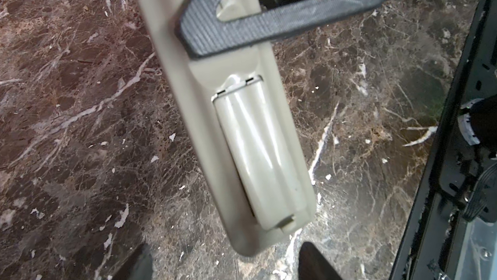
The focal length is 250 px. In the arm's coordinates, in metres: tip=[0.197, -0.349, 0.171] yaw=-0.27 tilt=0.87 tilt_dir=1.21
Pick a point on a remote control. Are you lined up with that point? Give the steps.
Remote control: pixel (233, 65)
Going straight down, the gripper lands at: (203, 237)
Gap right in the picture ≈ 0.003 m
Gap up in the picture ≈ 0.067 m
Picture right, in the arm's axes = (cos(yaw), sin(yaw)) = (cos(-0.27), sin(-0.27)) = (0.964, -0.267)
Picture up, in the arm's axes = (-sin(yaw), cos(yaw)) = (0.267, 0.964)
Move = gap right · picture right + gap up · picture up = 0.003 · (0.964, -0.267) + 0.067 · (0.267, 0.964) = (0.021, 0.064) m
New position = tip + move = (0.197, -0.349) + (0.021, 0.064) = (0.218, -0.285) m
Distance to move = √(0.021² + 0.064²) = 0.067 m
Lined up (within 0.02 m)? 0.067 ≥ 0.02, so no
